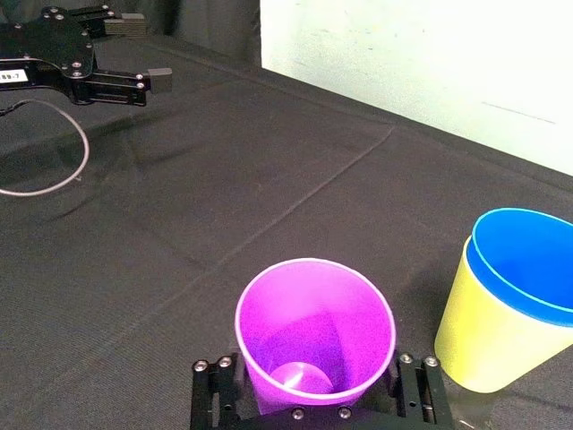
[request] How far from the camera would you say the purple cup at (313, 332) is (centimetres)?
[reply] Approximately 18.3 centimeters.
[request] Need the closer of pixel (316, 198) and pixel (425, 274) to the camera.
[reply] Pixel (425, 274).
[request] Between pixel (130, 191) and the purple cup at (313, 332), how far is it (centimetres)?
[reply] Approximately 24.0 centimeters.
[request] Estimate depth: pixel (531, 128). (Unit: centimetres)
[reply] Approximately 60.4 centimeters.
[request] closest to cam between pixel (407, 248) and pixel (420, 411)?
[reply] Pixel (420, 411).
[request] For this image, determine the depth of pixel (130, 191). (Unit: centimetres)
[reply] Approximately 33.4 centimeters.
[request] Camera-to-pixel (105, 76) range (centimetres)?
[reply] Approximately 26.1 centimeters.
